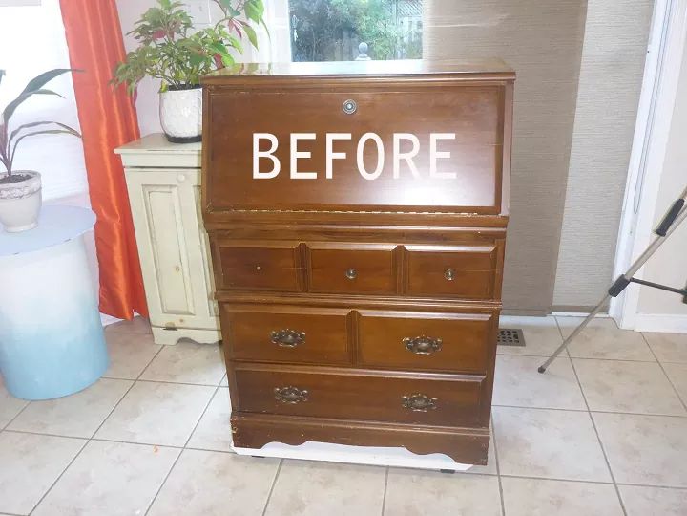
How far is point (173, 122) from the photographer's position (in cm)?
238

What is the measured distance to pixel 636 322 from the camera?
270 centimetres

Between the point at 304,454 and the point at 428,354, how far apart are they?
56cm

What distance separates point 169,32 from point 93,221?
0.77 m

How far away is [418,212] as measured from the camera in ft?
5.32

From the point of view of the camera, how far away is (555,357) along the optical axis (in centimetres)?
251

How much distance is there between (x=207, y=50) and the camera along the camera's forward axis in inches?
89.9

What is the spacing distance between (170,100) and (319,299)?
1.12 meters

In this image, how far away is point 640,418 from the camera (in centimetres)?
216

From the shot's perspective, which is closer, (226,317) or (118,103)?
(226,317)

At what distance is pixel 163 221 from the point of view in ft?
8.16

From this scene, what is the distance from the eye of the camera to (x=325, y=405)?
1.92 metres

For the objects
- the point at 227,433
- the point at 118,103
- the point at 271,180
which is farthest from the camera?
the point at 118,103

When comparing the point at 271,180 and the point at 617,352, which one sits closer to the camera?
the point at 271,180

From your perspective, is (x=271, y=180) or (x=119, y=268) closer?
(x=271, y=180)

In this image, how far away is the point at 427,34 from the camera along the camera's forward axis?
240 cm

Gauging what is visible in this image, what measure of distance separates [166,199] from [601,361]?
1.91m

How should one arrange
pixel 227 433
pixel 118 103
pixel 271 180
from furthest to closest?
1. pixel 118 103
2. pixel 227 433
3. pixel 271 180

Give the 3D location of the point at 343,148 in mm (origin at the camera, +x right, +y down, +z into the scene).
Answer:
(1, -301, 1657)

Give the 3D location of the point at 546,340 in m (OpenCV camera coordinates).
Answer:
(0.90, 0.36, 2.66)

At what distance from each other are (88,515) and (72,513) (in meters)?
0.05

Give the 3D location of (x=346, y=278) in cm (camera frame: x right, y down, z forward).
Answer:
(1, 6, 173)

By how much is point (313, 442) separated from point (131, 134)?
1.57 m
